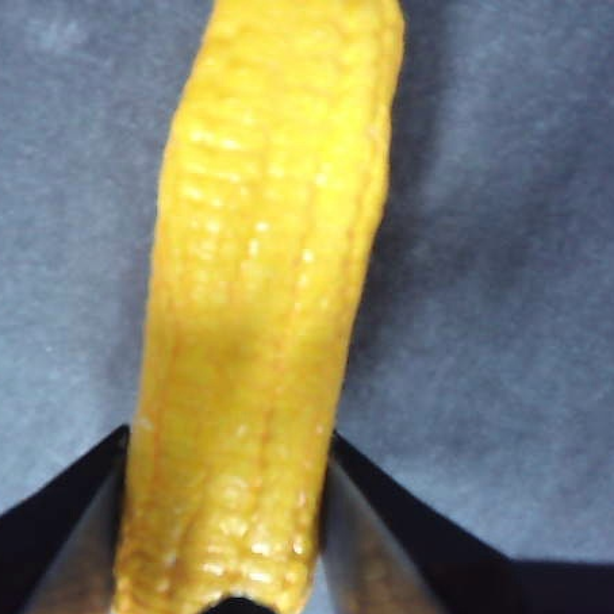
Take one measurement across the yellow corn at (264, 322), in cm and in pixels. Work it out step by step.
Physical size: about 3.4 cm
Edge pixels: (148, 309), (349, 333)
Apparent size = sqrt((349 - 148)^2 + (333 - 309)^2) = 202 px
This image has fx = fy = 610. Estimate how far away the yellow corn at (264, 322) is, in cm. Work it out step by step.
Distance = focal length * physical size / apparent size = 610 * 3.4 / 202 = 10.3 cm
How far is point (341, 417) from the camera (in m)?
0.137
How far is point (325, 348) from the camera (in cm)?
10.1
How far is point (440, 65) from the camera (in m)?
0.118
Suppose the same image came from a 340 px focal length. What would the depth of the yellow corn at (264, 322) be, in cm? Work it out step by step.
Distance = focal length * physical size / apparent size = 340 * 3.4 / 202 = 5.7 cm
